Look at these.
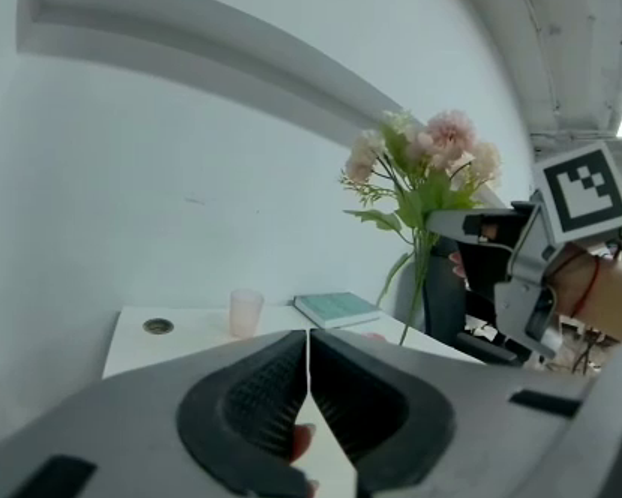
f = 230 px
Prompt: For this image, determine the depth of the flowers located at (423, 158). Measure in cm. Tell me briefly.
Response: Roughly 22 cm.

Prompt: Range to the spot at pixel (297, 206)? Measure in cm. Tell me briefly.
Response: Around 70 cm.

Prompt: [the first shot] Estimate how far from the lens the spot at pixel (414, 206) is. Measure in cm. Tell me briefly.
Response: 24 cm, roughly.

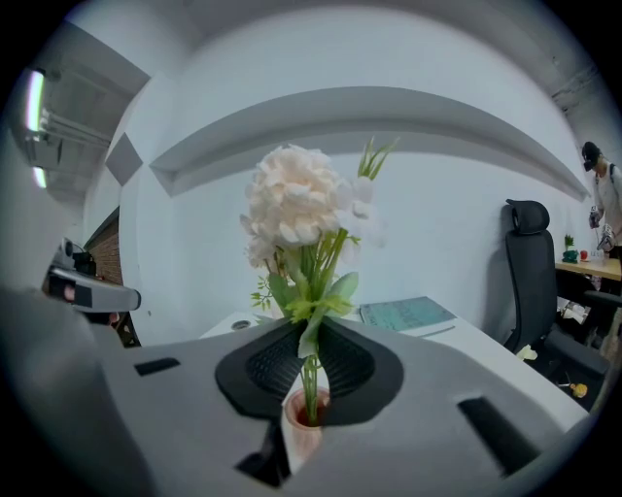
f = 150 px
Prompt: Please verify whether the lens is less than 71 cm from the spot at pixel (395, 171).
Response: yes

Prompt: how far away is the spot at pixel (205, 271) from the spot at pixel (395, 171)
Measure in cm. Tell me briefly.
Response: 89 cm or so.

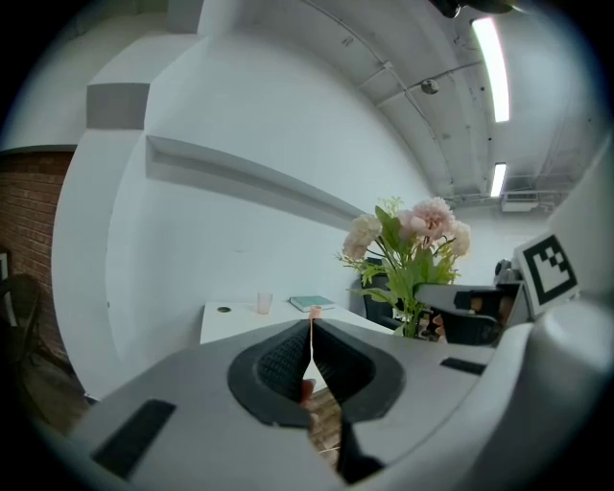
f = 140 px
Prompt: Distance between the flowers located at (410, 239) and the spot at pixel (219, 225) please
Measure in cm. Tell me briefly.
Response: Around 81 cm, point to point.

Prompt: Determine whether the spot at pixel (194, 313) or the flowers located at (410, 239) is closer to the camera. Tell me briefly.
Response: Going with the flowers located at (410, 239).

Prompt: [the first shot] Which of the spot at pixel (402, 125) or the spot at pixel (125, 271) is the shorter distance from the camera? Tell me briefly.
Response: It's the spot at pixel (402, 125).

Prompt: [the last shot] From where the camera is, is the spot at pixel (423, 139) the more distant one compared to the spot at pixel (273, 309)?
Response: yes

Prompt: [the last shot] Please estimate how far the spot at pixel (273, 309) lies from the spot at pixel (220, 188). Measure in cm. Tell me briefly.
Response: Around 73 cm.

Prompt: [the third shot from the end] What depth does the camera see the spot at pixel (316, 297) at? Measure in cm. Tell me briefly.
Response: 77 cm or so.

